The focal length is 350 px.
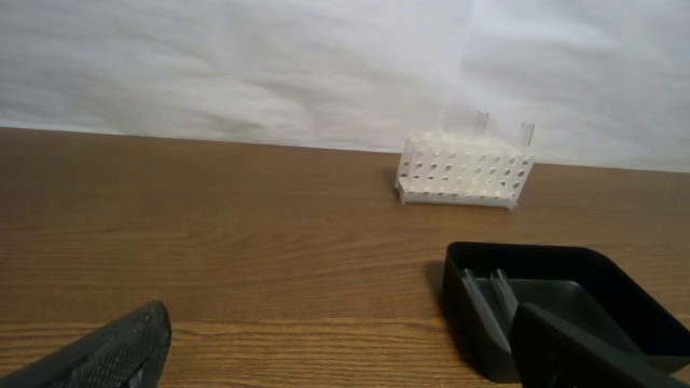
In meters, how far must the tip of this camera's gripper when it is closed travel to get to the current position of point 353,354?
0.21

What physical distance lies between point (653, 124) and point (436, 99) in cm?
45.6

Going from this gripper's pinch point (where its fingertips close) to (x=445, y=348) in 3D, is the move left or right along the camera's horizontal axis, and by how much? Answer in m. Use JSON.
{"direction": "right", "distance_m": 0.092}

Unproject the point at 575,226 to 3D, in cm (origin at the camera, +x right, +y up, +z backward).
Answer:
(34.4, -4.6, -50.4)

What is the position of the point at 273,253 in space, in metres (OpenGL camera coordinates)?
(-0.071, -0.064, -0.378)

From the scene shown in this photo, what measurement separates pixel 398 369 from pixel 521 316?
21.6 cm

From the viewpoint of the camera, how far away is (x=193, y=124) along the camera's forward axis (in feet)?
1.95

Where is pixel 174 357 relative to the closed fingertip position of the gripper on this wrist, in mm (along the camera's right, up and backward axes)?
(-125, -88, -167)

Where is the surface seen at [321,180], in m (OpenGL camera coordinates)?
(-0.026, 0.022, -0.532)

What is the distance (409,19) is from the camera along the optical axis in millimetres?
541

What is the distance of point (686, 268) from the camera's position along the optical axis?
1.466 feet

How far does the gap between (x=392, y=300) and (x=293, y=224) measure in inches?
6.06

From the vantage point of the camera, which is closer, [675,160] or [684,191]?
[684,191]

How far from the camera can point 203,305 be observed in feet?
1.01

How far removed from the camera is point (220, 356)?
0.883ft

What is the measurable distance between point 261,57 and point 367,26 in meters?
0.17

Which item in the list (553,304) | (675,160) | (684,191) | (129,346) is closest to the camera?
(129,346)

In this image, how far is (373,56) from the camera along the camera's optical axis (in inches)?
22.22

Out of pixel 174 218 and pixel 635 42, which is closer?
pixel 174 218

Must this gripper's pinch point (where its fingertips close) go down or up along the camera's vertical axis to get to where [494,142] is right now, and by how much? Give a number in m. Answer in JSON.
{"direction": "up", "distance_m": 0.111}

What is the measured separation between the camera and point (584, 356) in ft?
0.22

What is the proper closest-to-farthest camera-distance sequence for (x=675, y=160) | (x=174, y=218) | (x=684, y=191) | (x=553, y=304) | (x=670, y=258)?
1. (x=553, y=304)
2. (x=174, y=218)
3. (x=670, y=258)
4. (x=684, y=191)
5. (x=675, y=160)

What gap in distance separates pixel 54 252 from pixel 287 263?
0.749 ft

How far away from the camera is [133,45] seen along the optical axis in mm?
524

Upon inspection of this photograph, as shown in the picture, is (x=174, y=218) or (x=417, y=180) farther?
(x=417, y=180)

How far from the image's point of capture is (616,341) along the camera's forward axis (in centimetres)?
32.8

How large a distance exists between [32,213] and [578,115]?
0.86 meters
